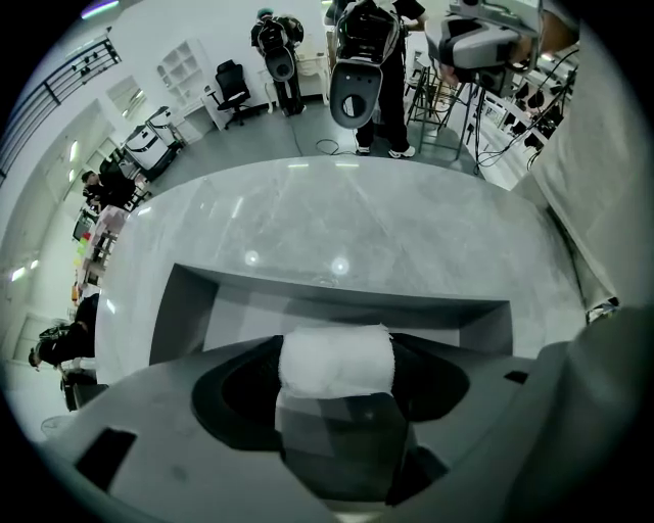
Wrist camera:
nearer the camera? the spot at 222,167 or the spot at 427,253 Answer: the spot at 427,253
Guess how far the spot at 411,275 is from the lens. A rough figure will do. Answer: about 5 inches
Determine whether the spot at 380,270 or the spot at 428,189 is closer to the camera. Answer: the spot at 380,270
